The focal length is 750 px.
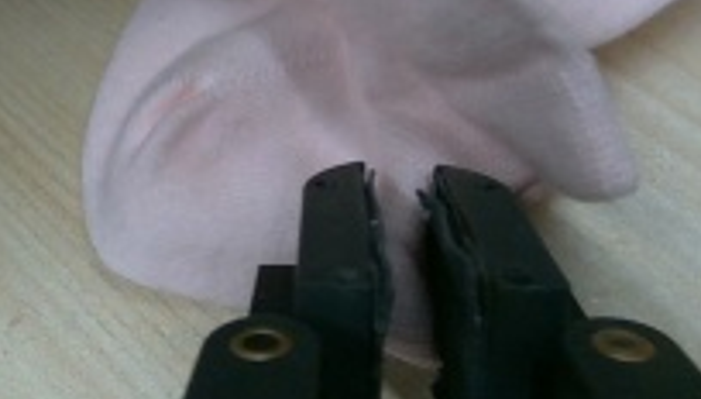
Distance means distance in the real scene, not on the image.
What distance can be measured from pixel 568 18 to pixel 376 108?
3.5cm

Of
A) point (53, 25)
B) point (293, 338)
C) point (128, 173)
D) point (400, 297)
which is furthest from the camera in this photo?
point (53, 25)

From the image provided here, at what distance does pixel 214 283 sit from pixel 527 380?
2.07 inches

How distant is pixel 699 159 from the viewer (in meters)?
0.114

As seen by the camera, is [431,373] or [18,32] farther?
[18,32]

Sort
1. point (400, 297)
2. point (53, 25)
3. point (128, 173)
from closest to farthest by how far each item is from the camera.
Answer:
point (400, 297) → point (128, 173) → point (53, 25)

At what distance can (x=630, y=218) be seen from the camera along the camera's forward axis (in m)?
0.113

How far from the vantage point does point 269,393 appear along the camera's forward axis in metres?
0.063

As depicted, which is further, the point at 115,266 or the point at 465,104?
the point at 115,266

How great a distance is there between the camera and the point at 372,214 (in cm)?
8.7

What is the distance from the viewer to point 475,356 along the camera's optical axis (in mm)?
74

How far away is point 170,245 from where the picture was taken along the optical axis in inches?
4.37

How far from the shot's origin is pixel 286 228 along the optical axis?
0.099 metres

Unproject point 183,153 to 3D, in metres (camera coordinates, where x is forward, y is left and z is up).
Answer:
(0.112, 0.025, 0.007)

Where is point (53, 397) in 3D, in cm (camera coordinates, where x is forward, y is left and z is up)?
(11.5, 4.6, -3.1)

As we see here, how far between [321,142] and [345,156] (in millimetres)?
11

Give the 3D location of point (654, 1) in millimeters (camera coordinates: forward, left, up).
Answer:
(110, -45, 29)

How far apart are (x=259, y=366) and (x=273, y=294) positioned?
1.5cm

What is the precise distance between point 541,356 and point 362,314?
0.059ft

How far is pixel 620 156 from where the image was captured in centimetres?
9.2

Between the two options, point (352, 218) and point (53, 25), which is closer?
point (352, 218)

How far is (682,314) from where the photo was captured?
108 mm
